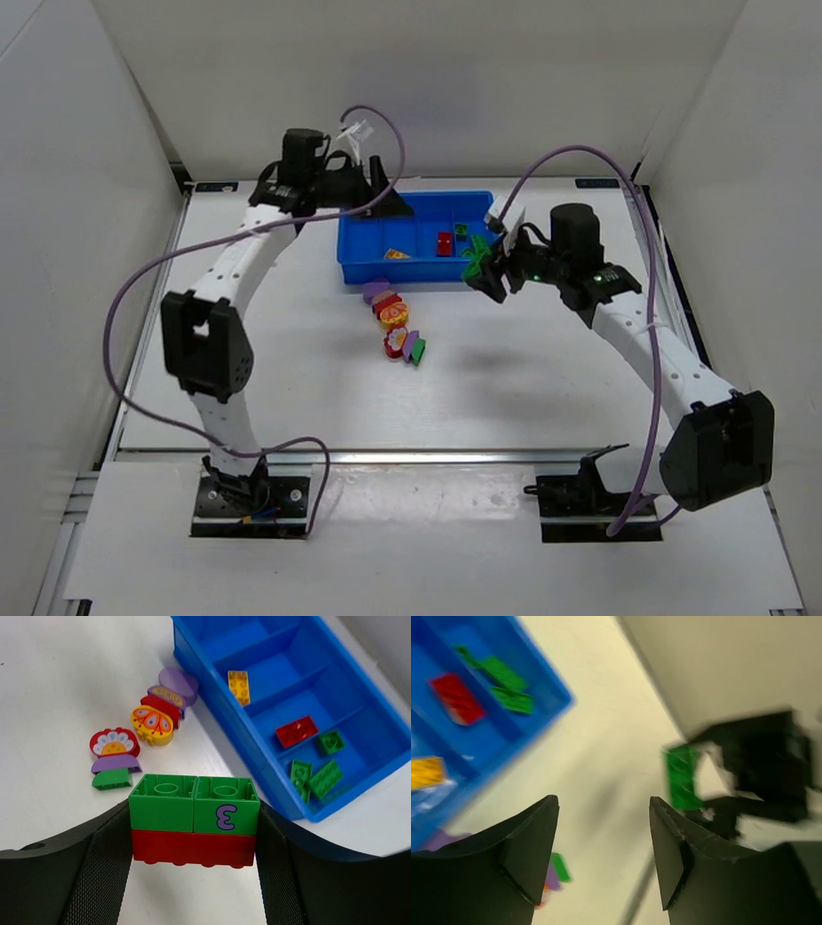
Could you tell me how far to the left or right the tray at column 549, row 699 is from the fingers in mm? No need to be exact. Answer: 97mm left
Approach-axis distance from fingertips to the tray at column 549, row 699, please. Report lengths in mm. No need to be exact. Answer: about 265mm
